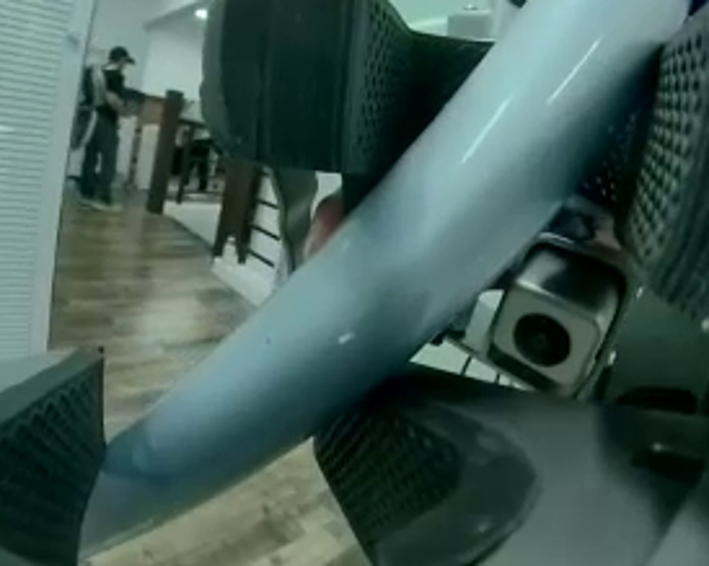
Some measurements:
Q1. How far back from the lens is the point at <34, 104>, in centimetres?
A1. about 68.5 cm

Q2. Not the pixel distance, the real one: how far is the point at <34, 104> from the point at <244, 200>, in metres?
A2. about 1.877 m

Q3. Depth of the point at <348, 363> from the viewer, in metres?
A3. about 0.085 m

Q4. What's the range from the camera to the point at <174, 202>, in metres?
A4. about 3.796 m

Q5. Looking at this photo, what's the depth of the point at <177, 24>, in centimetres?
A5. about 355.5 cm

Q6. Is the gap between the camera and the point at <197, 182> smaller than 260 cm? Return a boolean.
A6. false

